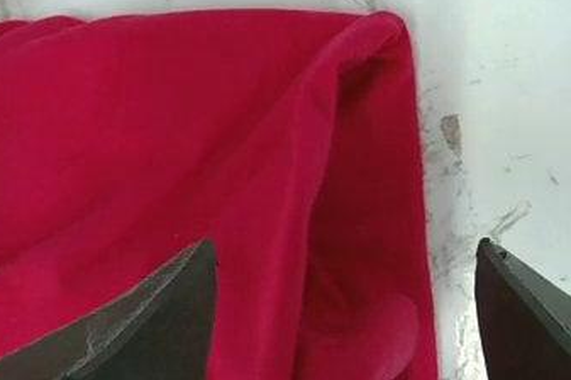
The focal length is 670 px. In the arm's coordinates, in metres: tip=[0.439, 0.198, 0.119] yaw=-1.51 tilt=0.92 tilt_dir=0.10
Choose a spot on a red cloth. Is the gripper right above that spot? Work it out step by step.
Red cloth: at (14, 167)
Going straight down, the gripper lands at: (359, 238)
Error right in the image ~ -0.120 m
Error up in the image ~ 0.026 m
Image right, in the arm's axes = (cos(yaw), sin(yaw)) = (cos(-1.51), sin(-1.51)) = (0.061, -0.998)
Image up, in the arm's axes = (-sin(yaw), cos(yaw)) = (0.998, 0.061)
Move = error right * image right + error up * image up = -0.120 * (0.061, -0.998) + 0.026 * (0.998, 0.061) = (0.019, 0.121) m
Goal = tip + move = (0.439, 0.198) + (0.019, 0.121) = (0.458, 0.319) m
Distance to move = sqrt(0.019**2 + 0.121**2) = 0.122 m
Lined up (within 0.02 m)? 0.122 >= 0.02, so no
